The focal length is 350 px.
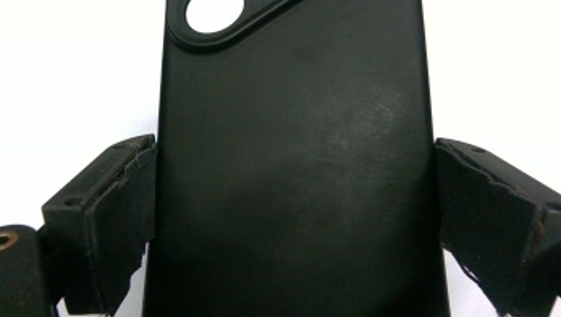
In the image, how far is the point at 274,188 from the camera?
9.0cm

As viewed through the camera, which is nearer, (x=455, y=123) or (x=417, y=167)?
(x=417, y=167)

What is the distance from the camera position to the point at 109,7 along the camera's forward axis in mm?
287

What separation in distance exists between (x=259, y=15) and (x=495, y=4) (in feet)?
0.877

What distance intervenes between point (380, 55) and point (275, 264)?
61mm

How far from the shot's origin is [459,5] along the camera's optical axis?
280mm

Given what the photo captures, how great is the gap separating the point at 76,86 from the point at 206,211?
0.200 m

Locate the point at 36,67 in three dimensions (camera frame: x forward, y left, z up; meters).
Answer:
(0.247, 0.182, 0.068)

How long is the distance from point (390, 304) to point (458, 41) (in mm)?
234

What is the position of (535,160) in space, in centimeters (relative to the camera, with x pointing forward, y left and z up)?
(20.3, -14.2, -0.1)

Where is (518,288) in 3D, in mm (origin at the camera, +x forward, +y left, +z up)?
(68, -44, -24)

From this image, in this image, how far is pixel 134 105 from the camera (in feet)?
0.741

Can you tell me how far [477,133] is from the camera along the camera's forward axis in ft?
0.698

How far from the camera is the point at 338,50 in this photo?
0.308 feet

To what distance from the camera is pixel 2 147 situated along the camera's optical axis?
208 millimetres

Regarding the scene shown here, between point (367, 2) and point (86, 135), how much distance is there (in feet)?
0.619

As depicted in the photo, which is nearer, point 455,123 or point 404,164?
point 404,164

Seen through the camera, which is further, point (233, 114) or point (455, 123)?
point (455, 123)

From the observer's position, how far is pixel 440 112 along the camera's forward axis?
22.1 centimetres

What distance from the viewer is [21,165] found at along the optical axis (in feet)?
0.660

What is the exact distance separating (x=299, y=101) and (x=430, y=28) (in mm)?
220
